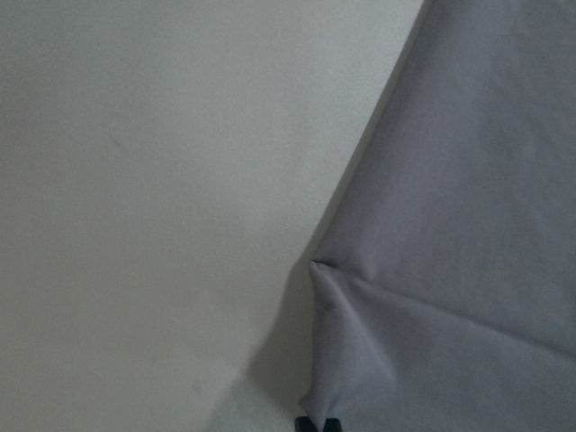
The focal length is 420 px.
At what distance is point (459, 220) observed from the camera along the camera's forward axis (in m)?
0.21

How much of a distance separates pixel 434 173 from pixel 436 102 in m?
0.04

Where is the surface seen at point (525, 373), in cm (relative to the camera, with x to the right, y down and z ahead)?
(11.5, 7.5, 20.2)

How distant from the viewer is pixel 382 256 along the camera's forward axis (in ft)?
0.66

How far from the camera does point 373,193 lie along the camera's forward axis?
0.20 m

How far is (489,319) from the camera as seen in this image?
0.20 meters

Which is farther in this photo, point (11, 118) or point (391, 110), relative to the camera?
point (391, 110)

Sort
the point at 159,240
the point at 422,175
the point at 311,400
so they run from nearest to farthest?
the point at 311,400 < the point at 159,240 < the point at 422,175

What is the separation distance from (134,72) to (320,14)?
94 millimetres

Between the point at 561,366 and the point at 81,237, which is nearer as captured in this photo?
the point at 81,237

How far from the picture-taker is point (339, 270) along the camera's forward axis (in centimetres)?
19.6

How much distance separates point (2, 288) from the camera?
177 mm

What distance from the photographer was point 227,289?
0.19 m

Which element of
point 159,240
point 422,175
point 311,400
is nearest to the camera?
point 311,400

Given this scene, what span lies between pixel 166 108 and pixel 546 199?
19.6 cm

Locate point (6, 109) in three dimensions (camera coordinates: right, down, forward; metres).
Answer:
(-0.121, -0.047, 0.180)

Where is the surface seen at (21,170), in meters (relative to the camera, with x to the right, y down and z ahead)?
(-0.115, -0.021, 0.180)

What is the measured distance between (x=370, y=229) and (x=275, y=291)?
5.4 centimetres

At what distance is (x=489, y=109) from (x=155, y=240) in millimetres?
181

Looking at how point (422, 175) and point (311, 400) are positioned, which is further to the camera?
point (422, 175)

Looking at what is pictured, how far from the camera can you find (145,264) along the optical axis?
0.618ft

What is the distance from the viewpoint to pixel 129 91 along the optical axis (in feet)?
0.62

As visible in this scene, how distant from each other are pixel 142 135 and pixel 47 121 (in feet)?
0.13
